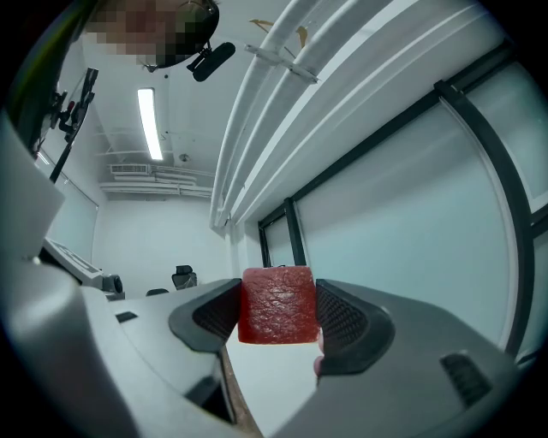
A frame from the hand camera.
camera range to point (246, 253) (cm): 209
extra depth of point (196, 265) over point (253, 179) (cm): 96
point (271, 261) camera depth (cm): 212
point (320, 218) distance to camera (cm): 122
more distant: point (252, 206) or point (348, 228): point (252, 206)
